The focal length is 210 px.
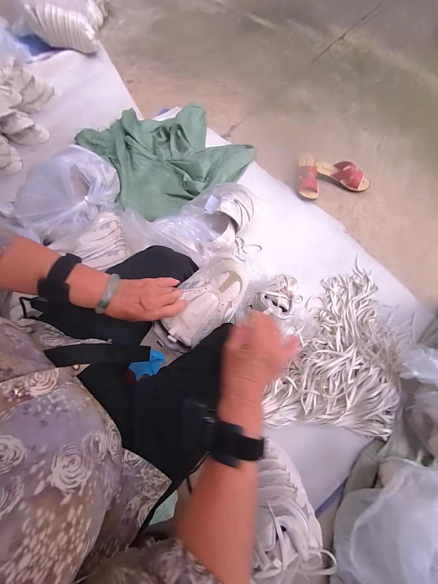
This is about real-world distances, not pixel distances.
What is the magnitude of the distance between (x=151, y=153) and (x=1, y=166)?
2.375 feet

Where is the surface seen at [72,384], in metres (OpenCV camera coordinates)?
(-0.146, 0.092, 0.212)

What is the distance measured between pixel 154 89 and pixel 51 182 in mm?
880

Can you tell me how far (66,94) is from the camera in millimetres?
1155

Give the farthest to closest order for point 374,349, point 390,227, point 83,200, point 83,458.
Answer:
point 390,227 → point 83,200 → point 374,349 → point 83,458

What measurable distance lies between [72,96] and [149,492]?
1.719 meters

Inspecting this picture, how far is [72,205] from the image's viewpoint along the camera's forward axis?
2.374ft

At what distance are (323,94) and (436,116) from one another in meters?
0.531

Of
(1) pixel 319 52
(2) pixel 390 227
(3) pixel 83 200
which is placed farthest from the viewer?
(1) pixel 319 52

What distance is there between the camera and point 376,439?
25.49 inches

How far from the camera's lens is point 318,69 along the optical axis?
1.137m

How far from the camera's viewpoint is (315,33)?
3.950 feet

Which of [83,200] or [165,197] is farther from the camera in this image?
[165,197]

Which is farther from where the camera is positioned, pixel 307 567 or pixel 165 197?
pixel 165 197

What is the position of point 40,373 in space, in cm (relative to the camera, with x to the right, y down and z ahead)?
(-16.2, 7.4, 19.3)

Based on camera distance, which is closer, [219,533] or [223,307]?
[219,533]

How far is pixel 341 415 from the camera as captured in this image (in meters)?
0.646

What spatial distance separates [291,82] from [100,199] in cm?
116.5

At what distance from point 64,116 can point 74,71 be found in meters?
0.316

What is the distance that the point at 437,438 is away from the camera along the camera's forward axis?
56.5 cm

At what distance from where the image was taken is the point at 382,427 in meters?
0.613

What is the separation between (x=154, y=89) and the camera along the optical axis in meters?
1.126

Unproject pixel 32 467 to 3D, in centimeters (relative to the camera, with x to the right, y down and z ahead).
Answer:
(-13.4, 12.6, 15.2)
